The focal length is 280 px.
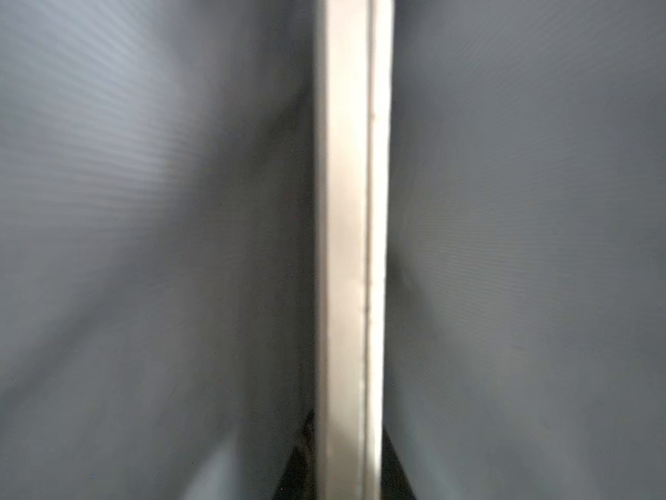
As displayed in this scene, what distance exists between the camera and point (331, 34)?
5.0 cm

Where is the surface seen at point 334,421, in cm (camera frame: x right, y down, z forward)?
(0.0, 3.2, 5.5)

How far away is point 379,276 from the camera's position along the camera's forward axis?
0.052 m

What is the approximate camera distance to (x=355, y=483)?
0.186 ft

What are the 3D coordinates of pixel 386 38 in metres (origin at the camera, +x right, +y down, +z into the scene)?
(0.010, -0.035, 0.049)

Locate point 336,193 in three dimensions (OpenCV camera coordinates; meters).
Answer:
(0.001, -0.009, 0.050)

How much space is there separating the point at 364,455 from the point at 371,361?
2.0 centimetres

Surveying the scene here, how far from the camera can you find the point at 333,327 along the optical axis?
0.052m

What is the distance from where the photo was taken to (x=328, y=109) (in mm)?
50

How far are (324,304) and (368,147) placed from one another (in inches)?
1.10

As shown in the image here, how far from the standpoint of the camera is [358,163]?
0.165 feet

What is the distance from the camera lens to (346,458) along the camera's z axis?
56 millimetres

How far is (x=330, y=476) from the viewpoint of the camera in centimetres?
5.7

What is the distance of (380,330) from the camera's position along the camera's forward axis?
5.2 cm
